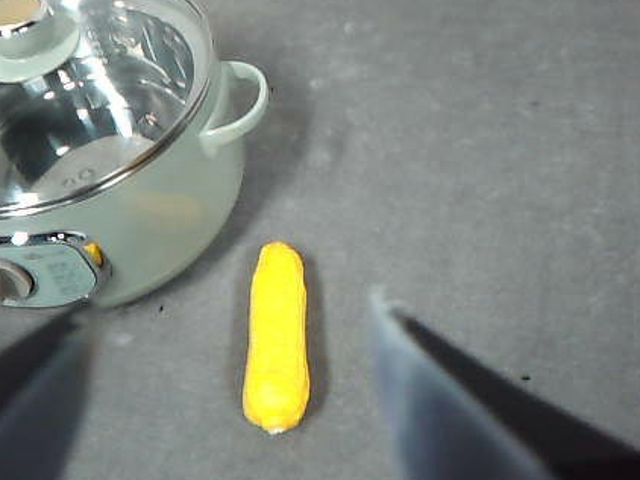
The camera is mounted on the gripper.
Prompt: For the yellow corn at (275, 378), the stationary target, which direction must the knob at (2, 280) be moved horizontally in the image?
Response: Right.

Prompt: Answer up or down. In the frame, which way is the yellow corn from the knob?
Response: Down.

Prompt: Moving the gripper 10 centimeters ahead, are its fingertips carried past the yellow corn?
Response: Nope.

